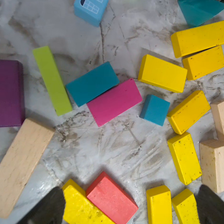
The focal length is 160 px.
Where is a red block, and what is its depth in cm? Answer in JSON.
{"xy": [111, 198], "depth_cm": 18.4}
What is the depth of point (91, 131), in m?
0.189
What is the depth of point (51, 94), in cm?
14.8
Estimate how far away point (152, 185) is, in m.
0.217
